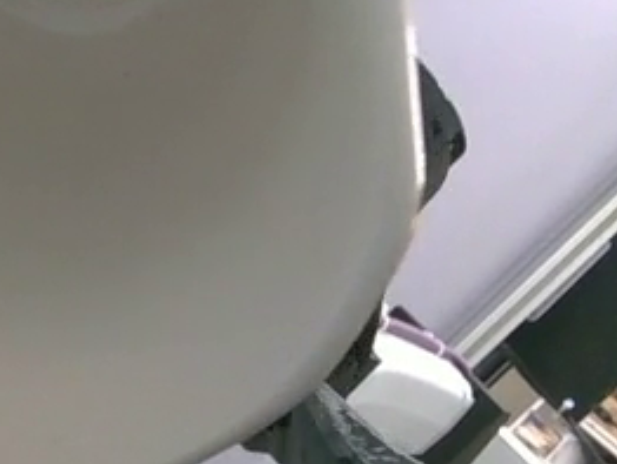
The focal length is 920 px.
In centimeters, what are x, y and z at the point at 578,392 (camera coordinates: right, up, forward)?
(27.1, -16.5, 98.1)

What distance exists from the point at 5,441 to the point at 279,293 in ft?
0.09

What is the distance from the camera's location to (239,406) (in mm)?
80

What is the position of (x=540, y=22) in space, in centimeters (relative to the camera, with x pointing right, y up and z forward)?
(19.1, 17.5, 82.2)

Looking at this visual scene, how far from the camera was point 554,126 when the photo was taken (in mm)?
860

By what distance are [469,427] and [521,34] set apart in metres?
0.41

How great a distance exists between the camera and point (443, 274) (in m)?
0.87

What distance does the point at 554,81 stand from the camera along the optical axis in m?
0.84

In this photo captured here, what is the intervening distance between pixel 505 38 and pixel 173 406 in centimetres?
77.4

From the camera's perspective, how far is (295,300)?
0.267 ft

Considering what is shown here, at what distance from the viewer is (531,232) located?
35.01 inches

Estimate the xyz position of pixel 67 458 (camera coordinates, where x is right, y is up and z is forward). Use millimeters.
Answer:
(-22, -20, 79)

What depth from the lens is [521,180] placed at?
34.13 inches

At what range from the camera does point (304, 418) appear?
13.0 cm

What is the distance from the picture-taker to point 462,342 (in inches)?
34.68
